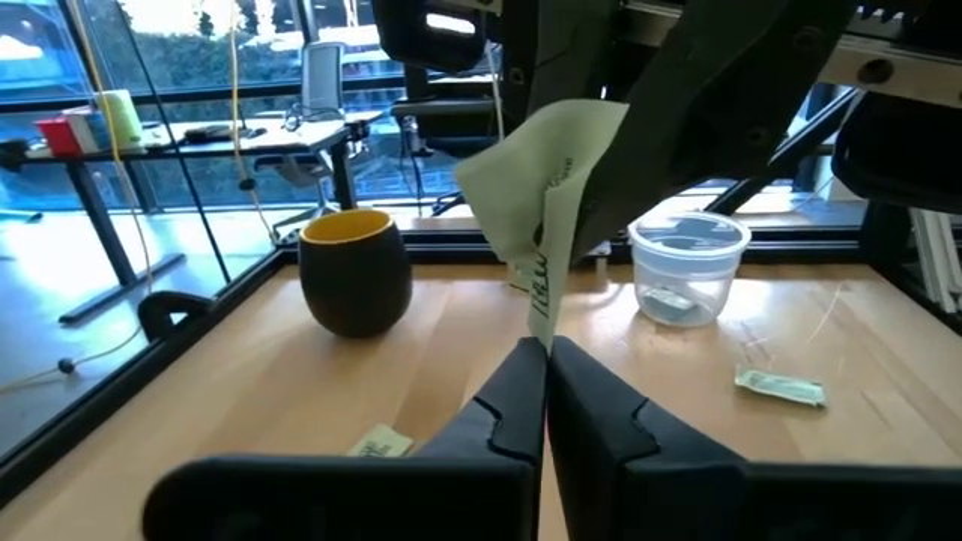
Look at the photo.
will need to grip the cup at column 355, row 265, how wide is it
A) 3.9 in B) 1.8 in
A
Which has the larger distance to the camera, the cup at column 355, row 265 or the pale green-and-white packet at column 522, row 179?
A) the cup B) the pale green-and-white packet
A
